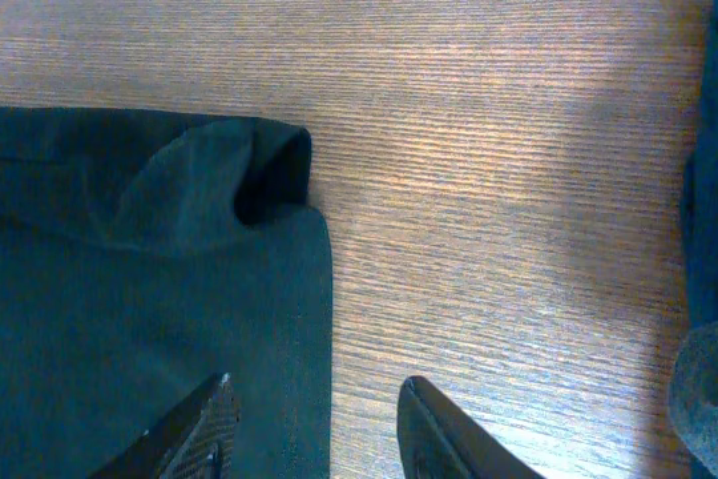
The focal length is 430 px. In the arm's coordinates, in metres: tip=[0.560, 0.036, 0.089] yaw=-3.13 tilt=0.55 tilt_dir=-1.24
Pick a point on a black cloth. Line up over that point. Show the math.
Black cloth: at (113, 246)
Where the gripper would land: (357, 338)
Gap right in the image ≈ -0.119 m
Gap up in the image ≈ 0.040 m
Image right, in the arm's axes = (cos(yaw), sin(yaw)) = (cos(-3.13), sin(-3.13)) = (-1.000, -0.012)
Image up, in the arm's axes = (-sin(yaw), cos(yaw)) = (0.012, -1.000)
Move = gap right × image right + gap up × image up = -0.119 × (-1.000, -0.012) + 0.040 × (0.012, -1.000) = (0.119, -0.039) m
Goal = tip + move = (0.560, 0.036) + (0.119, -0.039) = (0.679, -0.003) m
Distance to move = √(0.119² + (-0.039)²) = 0.125 m
Lined up to begin with (within 0.02 m)? 0.125 ≥ 0.02, so no
